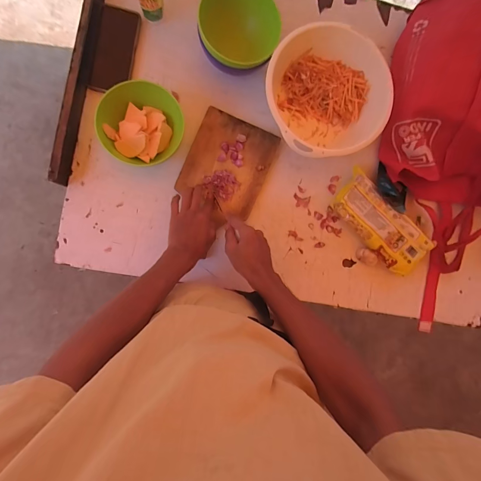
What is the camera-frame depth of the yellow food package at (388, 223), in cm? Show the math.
Edge pixels: (343, 187), (418, 263)
Real span across the line of sight: about 22.9 cm
Apparent span = sqrt((418 - 343)^2 + (263 - 187)^2) = 107 px
Focal length: about 300 px
Depth = focal length * real span / apparent span = 300 * 22.9 / 107 = 64.2 cm
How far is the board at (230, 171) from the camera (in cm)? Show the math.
Edge pixels: (262, 129), (219, 225)
Real span across the line of sight: about 21.5 cm
Apparent span = sqrt((262 - 219)^2 + (225 - 129)^2) = 105 px
Depth = focal length * real span / apparent span = 300 * 21.5 / 105 = 61.4 cm
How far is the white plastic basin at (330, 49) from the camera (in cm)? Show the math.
Edge pixels: (329, 21), (329, 157)
Real span across the line of sight: about 26.8 cm
Apparent span = 157 - 21 = 136 px
Depth = focal length * real span / apparent span = 300 * 26.8 / 136 = 59.1 cm
